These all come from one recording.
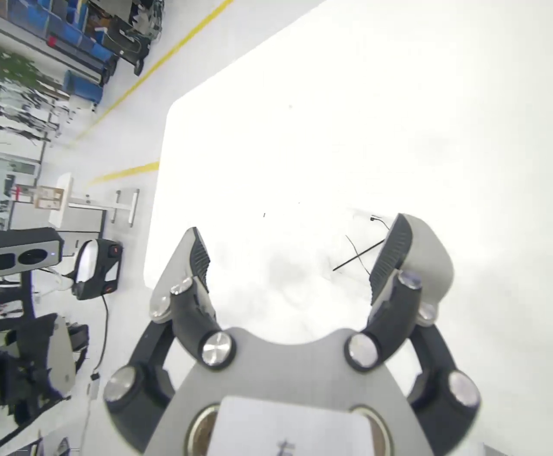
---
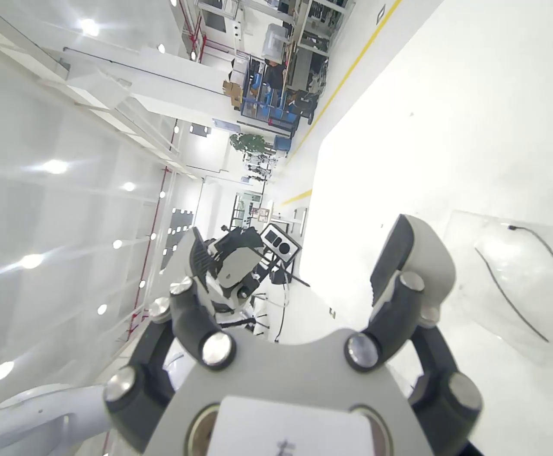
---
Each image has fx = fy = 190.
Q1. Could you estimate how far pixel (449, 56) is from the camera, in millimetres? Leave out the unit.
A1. 289

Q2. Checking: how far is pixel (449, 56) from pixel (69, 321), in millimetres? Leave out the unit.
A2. 7216

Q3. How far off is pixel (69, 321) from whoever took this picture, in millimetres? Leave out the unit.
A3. 4359

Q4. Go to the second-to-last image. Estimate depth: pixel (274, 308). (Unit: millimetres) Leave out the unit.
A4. 320

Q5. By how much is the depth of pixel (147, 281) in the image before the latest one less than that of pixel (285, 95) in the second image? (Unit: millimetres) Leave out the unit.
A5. 3720

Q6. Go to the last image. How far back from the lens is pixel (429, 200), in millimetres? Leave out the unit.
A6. 277

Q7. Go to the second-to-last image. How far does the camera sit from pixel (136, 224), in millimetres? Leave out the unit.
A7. 2310

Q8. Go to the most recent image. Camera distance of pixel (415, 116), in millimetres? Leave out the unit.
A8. 335

